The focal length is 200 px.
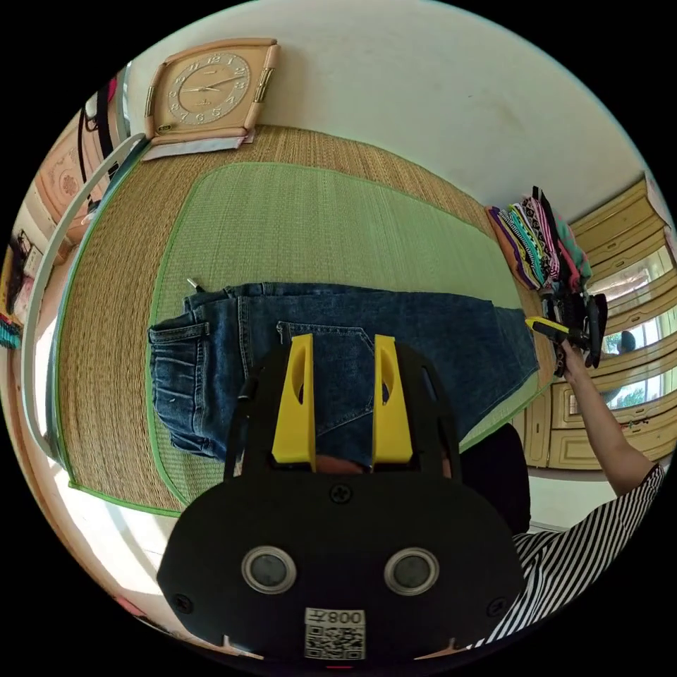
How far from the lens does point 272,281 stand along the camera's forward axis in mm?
315

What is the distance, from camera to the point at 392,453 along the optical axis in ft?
0.208

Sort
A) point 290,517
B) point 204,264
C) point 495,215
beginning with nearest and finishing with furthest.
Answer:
point 290,517 → point 204,264 → point 495,215

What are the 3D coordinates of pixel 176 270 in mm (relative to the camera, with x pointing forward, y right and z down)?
(258, -286, -129)

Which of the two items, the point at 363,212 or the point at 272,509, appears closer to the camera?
the point at 272,509

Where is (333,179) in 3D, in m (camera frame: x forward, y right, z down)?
(0.415, -0.022, -0.434)

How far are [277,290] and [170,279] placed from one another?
0.652ft

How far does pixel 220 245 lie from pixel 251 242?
0.191 feet

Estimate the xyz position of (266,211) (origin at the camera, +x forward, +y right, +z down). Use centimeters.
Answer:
(33.7, -15.3, -27.4)

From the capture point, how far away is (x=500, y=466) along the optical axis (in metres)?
0.381

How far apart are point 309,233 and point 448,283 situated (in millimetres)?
374

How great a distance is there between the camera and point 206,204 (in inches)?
11.55

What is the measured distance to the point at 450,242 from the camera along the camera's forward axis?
0.528 meters

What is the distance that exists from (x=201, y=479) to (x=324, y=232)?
19.38 inches

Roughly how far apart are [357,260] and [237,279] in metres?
0.233

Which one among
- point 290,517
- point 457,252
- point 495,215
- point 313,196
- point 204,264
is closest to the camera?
point 290,517

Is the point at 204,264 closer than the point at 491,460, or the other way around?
the point at 204,264

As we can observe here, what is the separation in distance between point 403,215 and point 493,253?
1.711 ft

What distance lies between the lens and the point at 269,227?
1.090 ft

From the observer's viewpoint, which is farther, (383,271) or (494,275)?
(494,275)

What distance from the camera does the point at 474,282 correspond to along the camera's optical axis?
1.738ft

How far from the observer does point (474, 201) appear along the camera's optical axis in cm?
74.8

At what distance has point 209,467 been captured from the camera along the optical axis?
220mm
